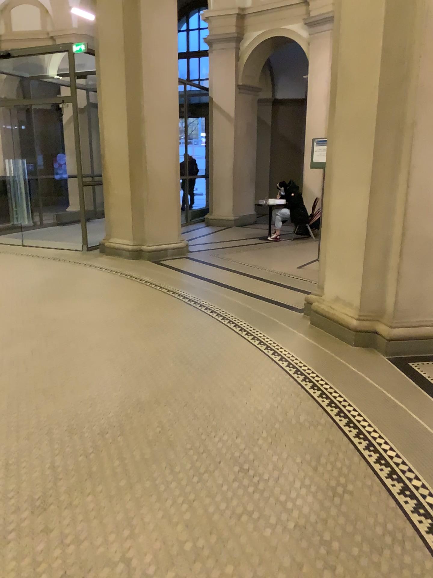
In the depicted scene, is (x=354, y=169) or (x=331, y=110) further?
(x=331, y=110)

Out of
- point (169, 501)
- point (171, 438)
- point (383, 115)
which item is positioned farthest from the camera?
point (383, 115)

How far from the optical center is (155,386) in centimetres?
332

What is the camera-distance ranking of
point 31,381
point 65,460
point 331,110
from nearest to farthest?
point 65,460 → point 31,381 → point 331,110

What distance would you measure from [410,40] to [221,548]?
3458 millimetres

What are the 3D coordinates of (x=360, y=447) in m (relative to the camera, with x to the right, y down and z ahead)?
(0.79, 0.89, 2.59)

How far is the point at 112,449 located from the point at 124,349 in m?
1.40

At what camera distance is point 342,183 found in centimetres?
417

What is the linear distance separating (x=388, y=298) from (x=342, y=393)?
1.06 metres

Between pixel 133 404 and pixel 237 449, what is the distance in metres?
0.82

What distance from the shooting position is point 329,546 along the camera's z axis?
193cm

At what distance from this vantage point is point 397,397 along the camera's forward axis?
3.13 meters

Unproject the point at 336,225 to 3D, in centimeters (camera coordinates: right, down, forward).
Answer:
(109, -51, 433)

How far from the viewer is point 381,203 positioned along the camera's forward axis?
3.79m

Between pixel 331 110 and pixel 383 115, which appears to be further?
pixel 331 110

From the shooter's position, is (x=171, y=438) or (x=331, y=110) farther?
(x=331, y=110)

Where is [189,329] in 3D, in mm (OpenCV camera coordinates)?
(-240, 430, 4379)

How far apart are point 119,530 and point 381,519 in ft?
3.70

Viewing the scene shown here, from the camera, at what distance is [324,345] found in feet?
13.2

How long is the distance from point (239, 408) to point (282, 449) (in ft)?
1.64

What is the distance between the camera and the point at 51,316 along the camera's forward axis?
4.68 meters

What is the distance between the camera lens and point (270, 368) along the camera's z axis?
11.8ft

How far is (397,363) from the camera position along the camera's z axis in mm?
3646
